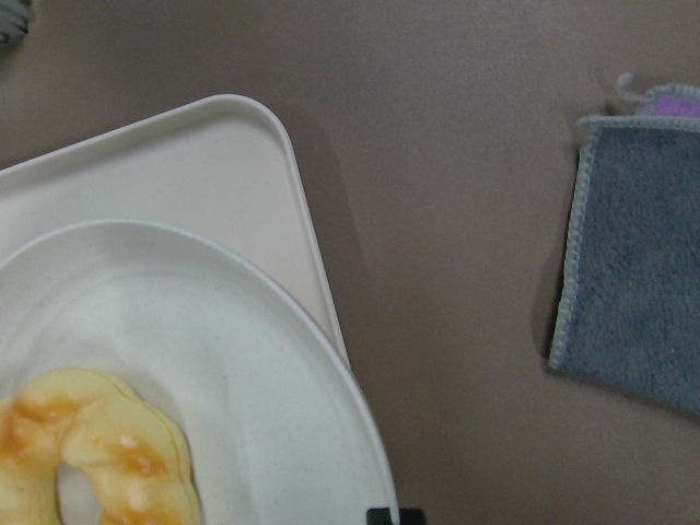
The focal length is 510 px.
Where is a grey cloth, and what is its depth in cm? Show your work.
Pixel: (645, 275)
Edges: (623, 74), (623, 391)
Size in the image = 391 - 74 = 317 px
Physical size ~ 13.5 cm
Depth = focal length * physical size / size in the image = 510 * 13.5 / 317 = 21.7 cm
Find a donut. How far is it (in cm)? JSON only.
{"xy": [100, 461], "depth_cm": 18.6}
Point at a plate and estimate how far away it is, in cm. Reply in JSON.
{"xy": [253, 362], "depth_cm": 20.2}
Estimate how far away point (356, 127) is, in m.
0.247
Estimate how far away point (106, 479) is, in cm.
18.5
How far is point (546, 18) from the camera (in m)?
0.230
